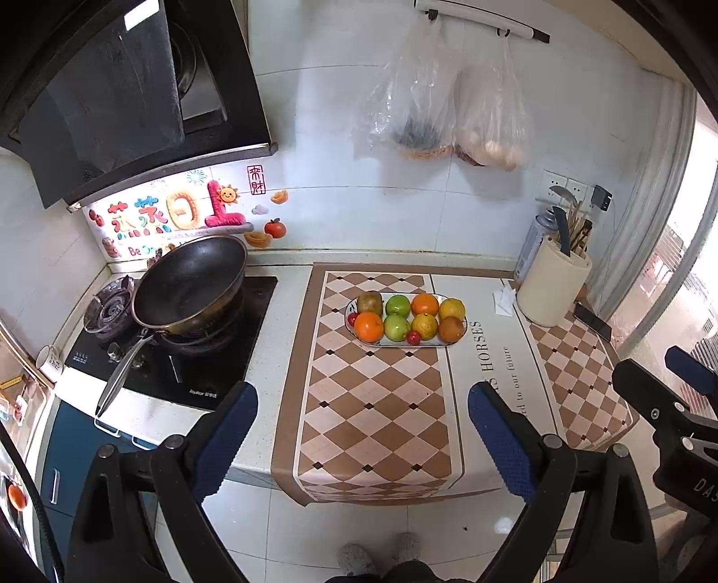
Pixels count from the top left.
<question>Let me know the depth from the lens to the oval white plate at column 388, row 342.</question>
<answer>The oval white plate at column 388, row 342 is at a depth of 57.9 cm.</answer>
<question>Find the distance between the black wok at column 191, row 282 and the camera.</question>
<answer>The distance between the lens and the black wok at column 191, row 282 is 61.7 cm.</answer>
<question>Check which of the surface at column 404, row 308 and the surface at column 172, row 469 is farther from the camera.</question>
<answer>Comparing the surface at column 404, row 308 with the surface at column 172, row 469, the object at greater depth is the surface at column 404, row 308.</answer>
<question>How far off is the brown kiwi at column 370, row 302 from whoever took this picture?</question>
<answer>The camera sees the brown kiwi at column 370, row 302 at a depth of 58.4 cm.</answer>
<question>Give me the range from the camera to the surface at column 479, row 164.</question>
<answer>The camera sees the surface at column 479, row 164 at a depth of 52.9 cm.</answer>
